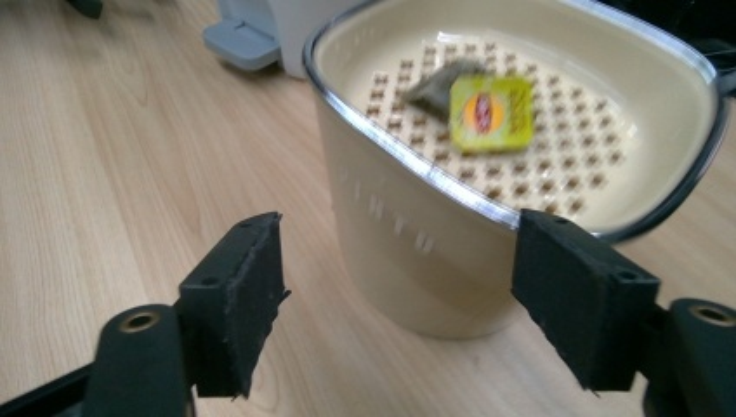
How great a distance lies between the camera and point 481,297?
6.45 inches

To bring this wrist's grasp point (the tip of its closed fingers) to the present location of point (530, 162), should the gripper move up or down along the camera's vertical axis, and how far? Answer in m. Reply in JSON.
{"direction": "up", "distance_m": 0.026}

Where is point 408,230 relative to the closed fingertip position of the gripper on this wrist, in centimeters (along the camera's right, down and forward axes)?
(0.7, 0.2, 3.2)

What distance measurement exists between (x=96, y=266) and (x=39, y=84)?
0.203 meters

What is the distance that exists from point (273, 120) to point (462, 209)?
229 mm

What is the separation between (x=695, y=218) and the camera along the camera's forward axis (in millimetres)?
277

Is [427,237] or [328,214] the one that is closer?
[427,237]

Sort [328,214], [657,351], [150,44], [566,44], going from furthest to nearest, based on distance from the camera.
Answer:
[150,44], [328,214], [566,44], [657,351]

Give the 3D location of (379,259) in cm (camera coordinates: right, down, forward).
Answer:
(0.6, 2.4, 17.6)

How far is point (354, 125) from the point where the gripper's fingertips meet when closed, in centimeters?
3.9

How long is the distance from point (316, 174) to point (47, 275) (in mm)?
175

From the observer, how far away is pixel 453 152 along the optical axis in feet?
0.525

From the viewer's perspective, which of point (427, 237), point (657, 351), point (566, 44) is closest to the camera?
point (657, 351)

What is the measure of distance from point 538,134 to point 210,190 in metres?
0.211

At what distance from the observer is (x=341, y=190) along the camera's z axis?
163 mm

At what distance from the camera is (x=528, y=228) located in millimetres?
90

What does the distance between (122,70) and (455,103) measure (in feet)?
1.051

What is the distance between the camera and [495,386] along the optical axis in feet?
0.666

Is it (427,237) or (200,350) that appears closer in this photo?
(200,350)

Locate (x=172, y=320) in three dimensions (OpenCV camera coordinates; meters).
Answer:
(-0.033, 0.019, 0.064)

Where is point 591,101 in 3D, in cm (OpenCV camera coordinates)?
(10.7, -5.1, 18.0)

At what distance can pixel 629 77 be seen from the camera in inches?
6.71

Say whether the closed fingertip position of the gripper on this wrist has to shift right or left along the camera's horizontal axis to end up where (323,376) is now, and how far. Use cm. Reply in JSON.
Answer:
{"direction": "left", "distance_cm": 3.2}

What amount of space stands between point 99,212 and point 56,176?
0.051 meters

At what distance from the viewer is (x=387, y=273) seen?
0.588 ft

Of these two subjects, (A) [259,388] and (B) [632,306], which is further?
(A) [259,388]

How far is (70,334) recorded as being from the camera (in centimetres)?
20.4
